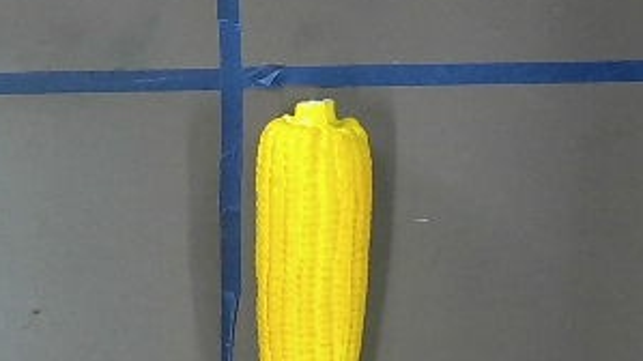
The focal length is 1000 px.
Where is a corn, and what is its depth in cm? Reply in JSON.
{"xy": [315, 297], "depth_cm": 43.4}
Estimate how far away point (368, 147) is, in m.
0.468
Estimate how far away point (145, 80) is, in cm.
46.0
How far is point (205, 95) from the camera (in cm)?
46.2
